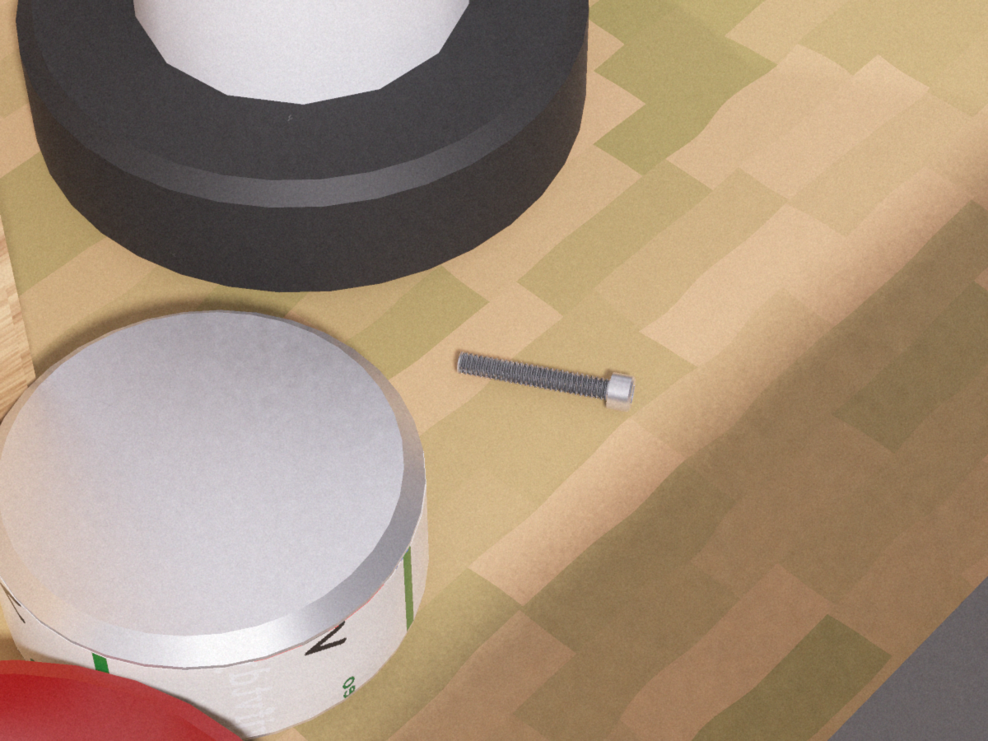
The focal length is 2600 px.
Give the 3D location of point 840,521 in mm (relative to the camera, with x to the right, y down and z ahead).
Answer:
(70, 31, 529)

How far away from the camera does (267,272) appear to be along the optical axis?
0.559 m

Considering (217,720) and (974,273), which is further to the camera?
(974,273)

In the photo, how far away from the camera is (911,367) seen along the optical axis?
1.821 ft

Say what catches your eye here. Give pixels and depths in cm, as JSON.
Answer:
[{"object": "can", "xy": [215, 515], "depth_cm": 48.7}]

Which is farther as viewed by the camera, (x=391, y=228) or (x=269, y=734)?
(x=391, y=228)

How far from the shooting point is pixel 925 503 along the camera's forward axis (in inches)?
20.96

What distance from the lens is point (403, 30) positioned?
0.552 meters

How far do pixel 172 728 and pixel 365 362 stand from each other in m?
0.085

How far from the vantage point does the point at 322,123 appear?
1.812ft

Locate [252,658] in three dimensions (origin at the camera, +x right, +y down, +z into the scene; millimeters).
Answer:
(-44, 52, 472)

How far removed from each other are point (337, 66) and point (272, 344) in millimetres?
70

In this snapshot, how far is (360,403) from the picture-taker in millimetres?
504

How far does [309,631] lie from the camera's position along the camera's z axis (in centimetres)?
47.5

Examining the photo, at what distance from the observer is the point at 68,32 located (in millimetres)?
570

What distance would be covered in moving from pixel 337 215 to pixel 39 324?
0.072 metres

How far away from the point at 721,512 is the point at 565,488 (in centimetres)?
3.2
